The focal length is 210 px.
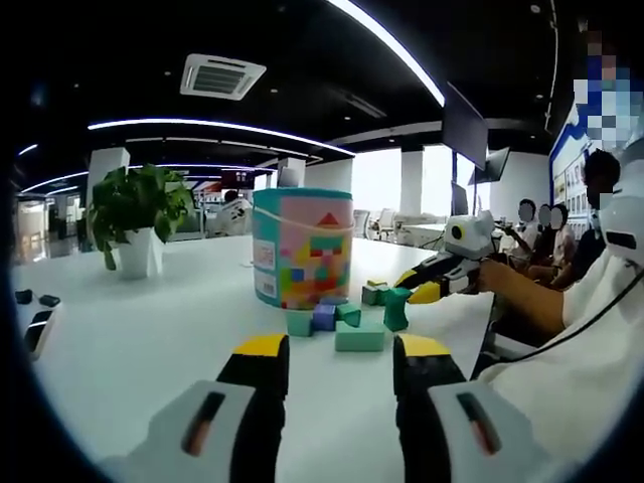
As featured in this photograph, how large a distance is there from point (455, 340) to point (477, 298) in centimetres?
20.2

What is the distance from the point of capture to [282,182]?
3.514 m

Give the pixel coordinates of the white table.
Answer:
[151, 342]

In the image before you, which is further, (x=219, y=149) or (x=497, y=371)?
(x=219, y=149)

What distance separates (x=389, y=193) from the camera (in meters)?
5.130

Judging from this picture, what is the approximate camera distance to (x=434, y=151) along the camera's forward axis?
174.69 inches

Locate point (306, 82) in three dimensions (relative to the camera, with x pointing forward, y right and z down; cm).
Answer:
(250.1, -45.2, -245.4)

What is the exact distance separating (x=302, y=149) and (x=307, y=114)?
2.161 metres

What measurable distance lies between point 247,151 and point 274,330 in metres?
6.578

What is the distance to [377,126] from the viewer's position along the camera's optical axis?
4.361 m

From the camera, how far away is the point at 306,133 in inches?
185.44

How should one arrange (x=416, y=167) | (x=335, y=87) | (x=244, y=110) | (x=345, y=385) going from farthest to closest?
(x=416, y=167) > (x=244, y=110) > (x=335, y=87) > (x=345, y=385)

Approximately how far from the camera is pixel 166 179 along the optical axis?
428 mm

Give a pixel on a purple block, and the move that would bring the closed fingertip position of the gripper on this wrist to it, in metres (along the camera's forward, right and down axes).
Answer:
(322, 318), offset (0.161, -0.017, 0.052)

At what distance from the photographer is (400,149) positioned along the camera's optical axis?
484.3cm

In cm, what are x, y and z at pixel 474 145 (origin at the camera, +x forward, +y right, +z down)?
(95.9, 81.1, -58.4)

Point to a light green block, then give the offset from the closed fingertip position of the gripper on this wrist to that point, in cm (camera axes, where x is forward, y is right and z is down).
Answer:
(359, 336), offset (11.7, 3.1, 6.1)

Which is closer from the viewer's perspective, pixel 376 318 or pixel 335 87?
pixel 376 318

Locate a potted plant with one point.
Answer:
(136, 215)

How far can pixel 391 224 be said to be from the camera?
4587mm

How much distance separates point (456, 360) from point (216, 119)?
15.407 feet
